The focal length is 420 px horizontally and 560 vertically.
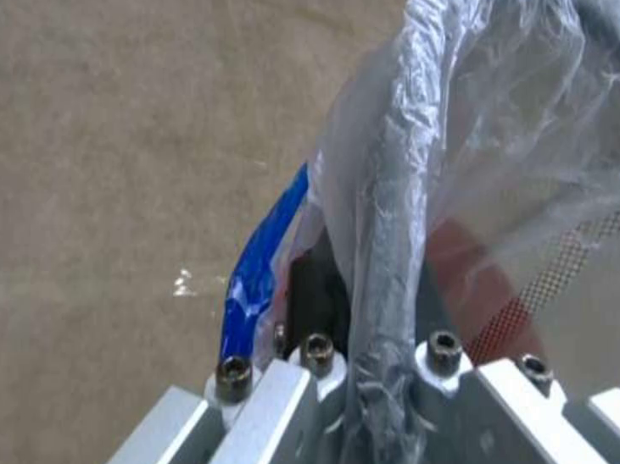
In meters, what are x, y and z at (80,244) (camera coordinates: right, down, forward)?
(-0.299, 0.012, 0.542)

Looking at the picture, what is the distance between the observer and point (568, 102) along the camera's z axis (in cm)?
14.3

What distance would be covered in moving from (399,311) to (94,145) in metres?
0.64

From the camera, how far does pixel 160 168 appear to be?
2.144 feet

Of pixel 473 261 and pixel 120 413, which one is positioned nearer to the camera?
pixel 473 261

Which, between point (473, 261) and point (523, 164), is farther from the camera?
point (473, 261)

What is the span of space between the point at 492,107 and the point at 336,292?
0.250ft

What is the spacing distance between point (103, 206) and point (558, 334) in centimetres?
56.6

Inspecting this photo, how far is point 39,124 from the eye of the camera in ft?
1.98

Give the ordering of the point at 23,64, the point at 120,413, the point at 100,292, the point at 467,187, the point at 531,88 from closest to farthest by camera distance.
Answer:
the point at 531,88 → the point at 467,187 → the point at 120,413 → the point at 100,292 → the point at 23,64

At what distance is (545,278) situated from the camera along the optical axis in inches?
7.54

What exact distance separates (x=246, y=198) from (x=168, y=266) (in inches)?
6.64

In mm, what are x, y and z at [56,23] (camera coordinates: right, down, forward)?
(-431, -267, 714)

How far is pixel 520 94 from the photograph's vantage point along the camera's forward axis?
140mm

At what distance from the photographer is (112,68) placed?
28.17 inches

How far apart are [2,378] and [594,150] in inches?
21.13

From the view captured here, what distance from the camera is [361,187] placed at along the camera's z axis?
10.9cm

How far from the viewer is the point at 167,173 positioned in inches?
25.82

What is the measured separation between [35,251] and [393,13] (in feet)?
3.79

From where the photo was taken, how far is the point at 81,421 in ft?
1.47

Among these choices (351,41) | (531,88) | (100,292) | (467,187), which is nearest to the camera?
(531,88)

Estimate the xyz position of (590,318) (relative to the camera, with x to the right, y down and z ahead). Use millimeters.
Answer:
(132, 31, 190)
